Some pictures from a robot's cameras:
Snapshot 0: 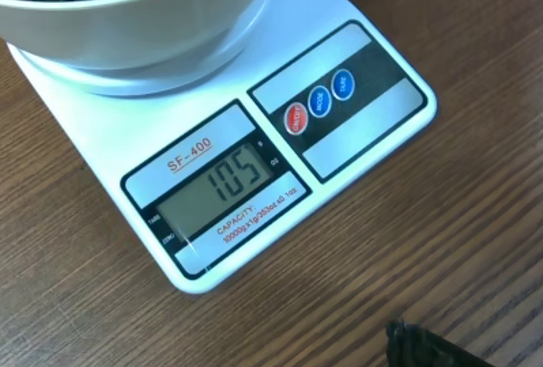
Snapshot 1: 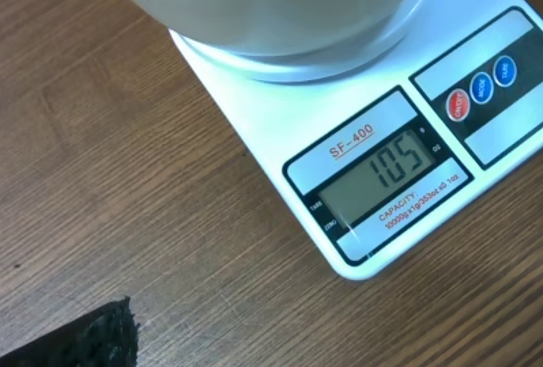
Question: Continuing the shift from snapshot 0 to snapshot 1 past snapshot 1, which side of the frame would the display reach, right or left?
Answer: Right.

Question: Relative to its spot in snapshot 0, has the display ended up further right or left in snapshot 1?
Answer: Right.

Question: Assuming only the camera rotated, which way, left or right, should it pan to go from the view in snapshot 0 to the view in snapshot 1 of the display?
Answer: Left.

